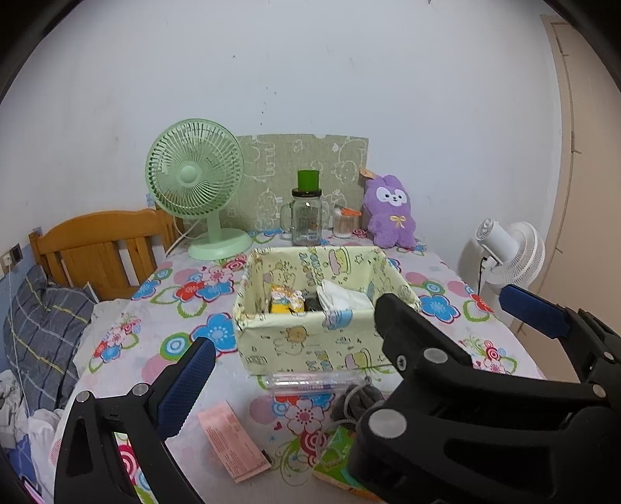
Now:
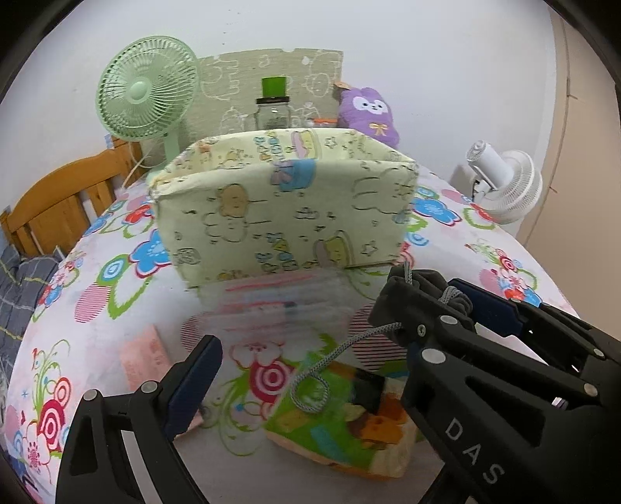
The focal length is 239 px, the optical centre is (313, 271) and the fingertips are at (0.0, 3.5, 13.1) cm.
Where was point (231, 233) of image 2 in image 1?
[291, 350]
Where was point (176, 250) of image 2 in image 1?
[249, 355]
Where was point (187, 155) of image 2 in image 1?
[248, 272]
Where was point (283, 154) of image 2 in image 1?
[321, 268]
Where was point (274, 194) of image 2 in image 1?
[324, 331]
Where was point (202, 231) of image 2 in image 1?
[271, 347]
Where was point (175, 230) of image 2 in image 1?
[252, 345]
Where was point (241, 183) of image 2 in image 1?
[304, 325]
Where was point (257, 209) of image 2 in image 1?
[312, 339]
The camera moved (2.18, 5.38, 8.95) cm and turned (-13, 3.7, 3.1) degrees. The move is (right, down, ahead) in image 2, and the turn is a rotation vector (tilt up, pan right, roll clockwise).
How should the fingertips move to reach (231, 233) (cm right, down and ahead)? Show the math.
In image 1: (291, 350)
Lens distortion: too large to triangulate
Depth ≈ 15.7 cm
Right of the camera ≈ -5.7 cm
Down from the camera ≈ -2.6 cm
From the fingertips = (right, down, depth) - fingertips = (-5.7, -2.6, 15.7) - (0.0, 3.5, 13.1) = (-5.7, -6.1, 2.6) cm
Between the fingers? no
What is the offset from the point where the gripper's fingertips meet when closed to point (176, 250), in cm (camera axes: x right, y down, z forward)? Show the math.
In image 1: (249, 355)
Lens distortion: too large to triangulate
Depth ≈ 15.5 cm
Right of the camera ≈ -10.1 cm
Down from the camera ≈ -1.5 cm
From the fingertips = (right, down, depth) - fingertips = (-10.1, -1.5, 15.5) - (0.0, 3.5, 13.1) = (-10.1, -5.0, 2.4) cm
Between the fingers? no
